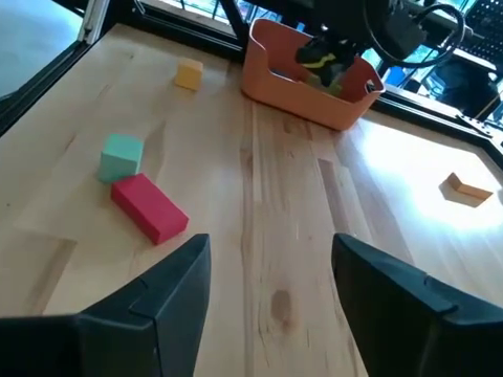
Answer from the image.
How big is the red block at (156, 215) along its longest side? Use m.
0.063 m
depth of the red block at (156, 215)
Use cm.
26.3 cm
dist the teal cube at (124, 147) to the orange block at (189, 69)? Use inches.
7.9 in
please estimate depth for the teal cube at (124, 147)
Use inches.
11.1 in
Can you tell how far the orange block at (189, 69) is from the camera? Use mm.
440 mm
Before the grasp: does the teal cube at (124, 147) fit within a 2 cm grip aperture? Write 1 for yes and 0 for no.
0
